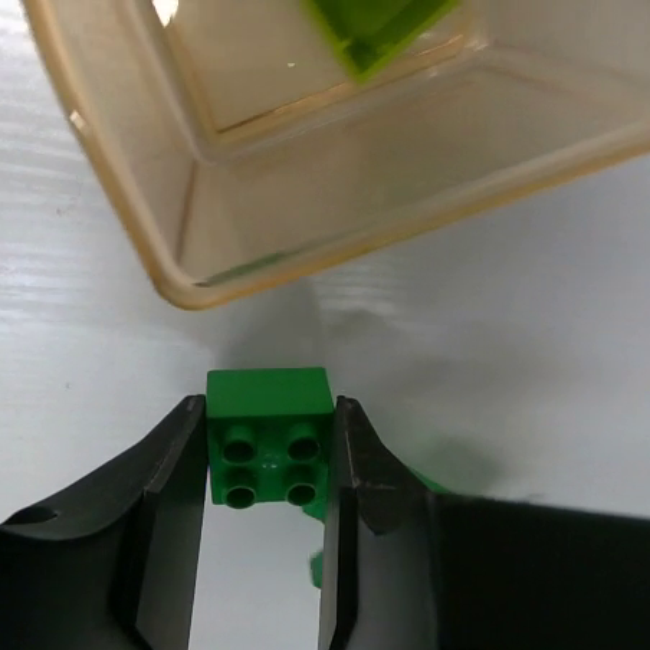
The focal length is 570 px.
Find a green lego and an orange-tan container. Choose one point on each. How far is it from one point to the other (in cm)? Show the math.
Green lego: at (268, 416), depth ≈ 13.9 cm
Orange-tan container: at (252, 168), depth ≈ 13.0 cm
Difference in the image plane ≈ 5.8 cm
Depth difference = 13.9 − 13.0 = 0.9 cm
Total distance = √(difference in the image plane² + depth difference²) = √(5.8² + 0.9²) = 5.9 cm
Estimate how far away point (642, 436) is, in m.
0.199
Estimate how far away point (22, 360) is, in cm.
16.3
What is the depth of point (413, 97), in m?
0.132
